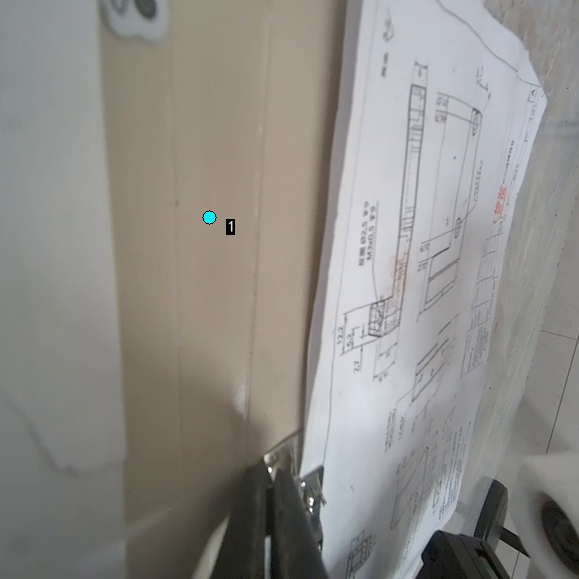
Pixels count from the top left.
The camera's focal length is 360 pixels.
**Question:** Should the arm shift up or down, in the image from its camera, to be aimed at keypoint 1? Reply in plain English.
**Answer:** The answer is up.

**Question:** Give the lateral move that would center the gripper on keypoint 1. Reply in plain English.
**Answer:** Around 0.9 centimetres to the left.

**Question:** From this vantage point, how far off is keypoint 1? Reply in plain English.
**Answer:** 6.7 centimetres or so.

